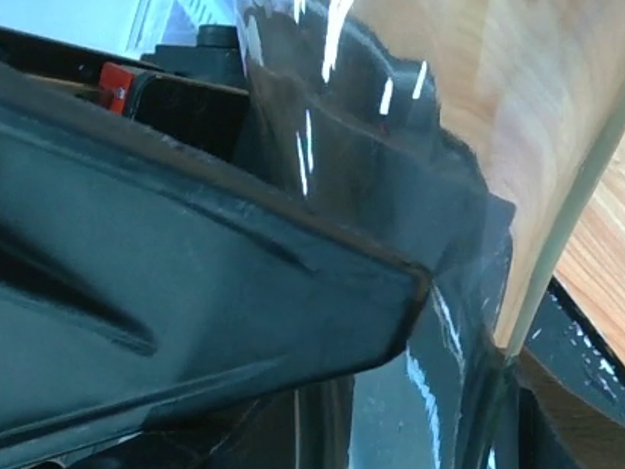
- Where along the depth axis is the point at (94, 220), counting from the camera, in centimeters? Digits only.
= 8.9
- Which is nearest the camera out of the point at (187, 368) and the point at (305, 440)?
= point at (187, 368)
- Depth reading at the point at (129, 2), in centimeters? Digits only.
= 75.0
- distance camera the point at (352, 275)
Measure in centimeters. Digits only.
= 7.5
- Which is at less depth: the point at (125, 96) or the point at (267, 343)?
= point at (267, 343)
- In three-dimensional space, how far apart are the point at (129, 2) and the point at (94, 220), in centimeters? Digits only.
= 72.4
